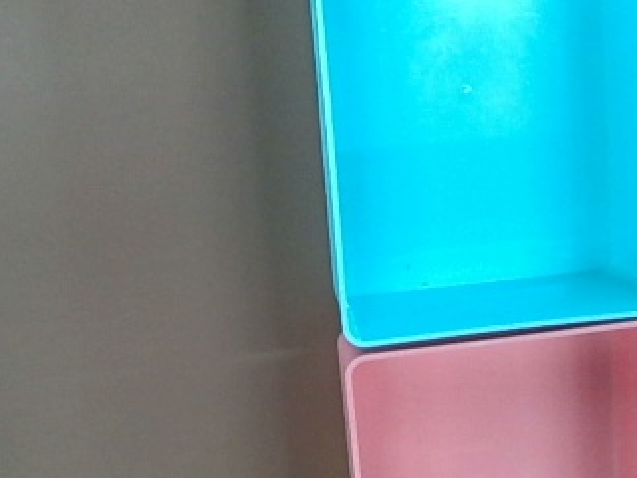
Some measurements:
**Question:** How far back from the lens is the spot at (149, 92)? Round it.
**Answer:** 56 centimeters.

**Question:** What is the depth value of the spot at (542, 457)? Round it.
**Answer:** 64 centimeters.

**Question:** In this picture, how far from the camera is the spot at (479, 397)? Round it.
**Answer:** 63 centimeters.

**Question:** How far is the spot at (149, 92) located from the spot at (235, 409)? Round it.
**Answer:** 26 centimeters.

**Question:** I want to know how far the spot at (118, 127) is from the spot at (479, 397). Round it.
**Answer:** 36 centimeters.

